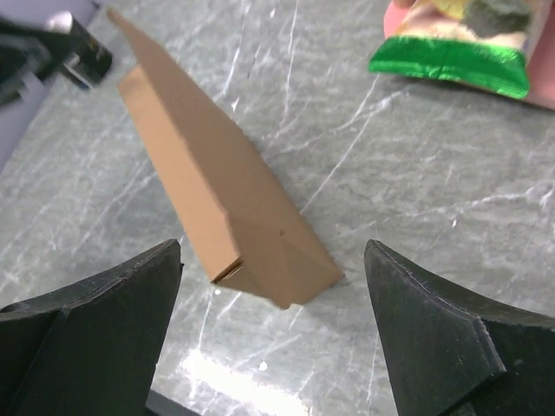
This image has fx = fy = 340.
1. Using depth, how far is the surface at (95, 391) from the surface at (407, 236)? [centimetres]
~35.1 cm.
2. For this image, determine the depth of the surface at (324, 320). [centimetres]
~37.7 cm.
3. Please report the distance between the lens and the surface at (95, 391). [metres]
~0.083 m.
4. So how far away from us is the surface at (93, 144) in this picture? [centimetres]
~63.1 cm.
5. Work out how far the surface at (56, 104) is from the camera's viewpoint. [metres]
~0.726 m.
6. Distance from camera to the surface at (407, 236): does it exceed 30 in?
No.
